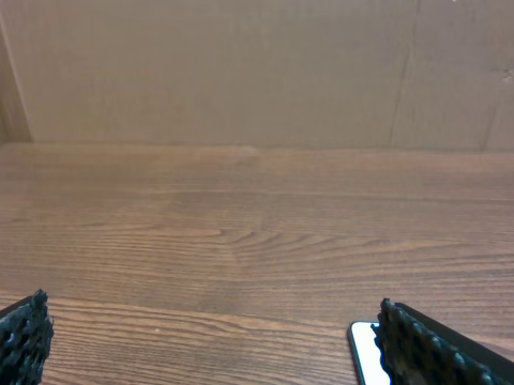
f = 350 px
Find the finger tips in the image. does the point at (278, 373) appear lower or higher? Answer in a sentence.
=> The point at (278, 373) is lower in the image.
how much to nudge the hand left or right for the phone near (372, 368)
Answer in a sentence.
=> Laterally, the phone near (372, 368) lies away from the gripper tips by 0.113 m right.
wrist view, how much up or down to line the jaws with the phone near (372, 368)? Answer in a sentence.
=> In the gripper frame, the vertical correction needed to align with the phone near (372, 368) is 0.152 m down.
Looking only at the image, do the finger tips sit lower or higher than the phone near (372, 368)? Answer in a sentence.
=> The finger tips are higher in the image.
